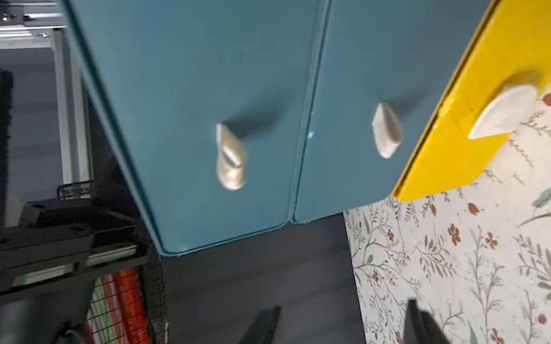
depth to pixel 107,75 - 0.122m
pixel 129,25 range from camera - 0.110m
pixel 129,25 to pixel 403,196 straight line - 0.192m
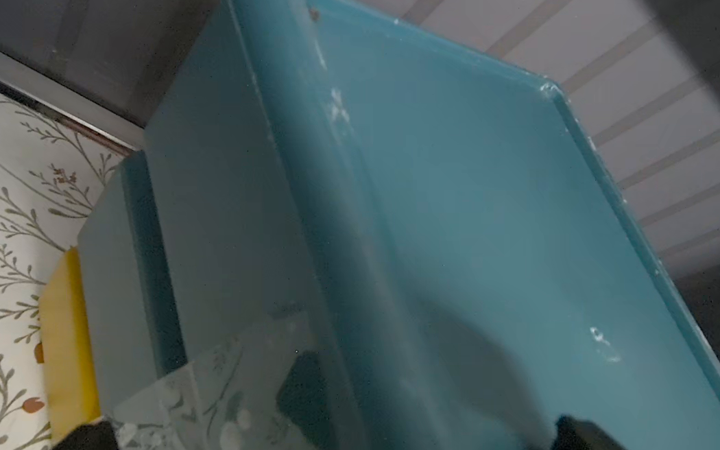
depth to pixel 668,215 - 0.411m
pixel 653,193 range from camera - 0.392m
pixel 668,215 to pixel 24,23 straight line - 0.509m
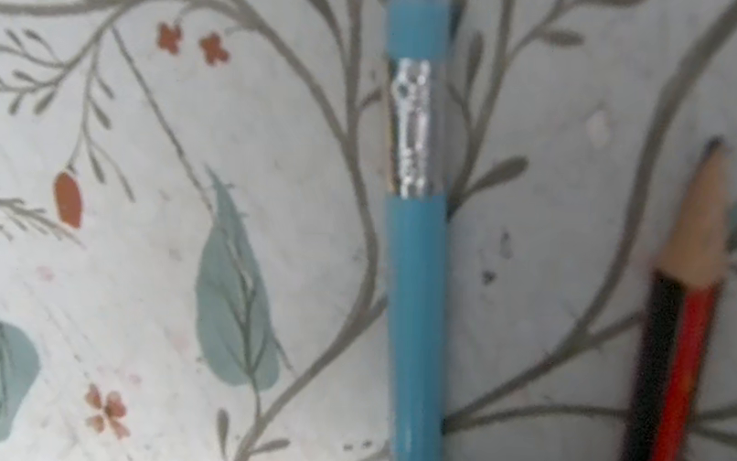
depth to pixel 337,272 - 0.085m
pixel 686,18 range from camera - 0.059m
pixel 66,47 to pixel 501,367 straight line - 0.073m
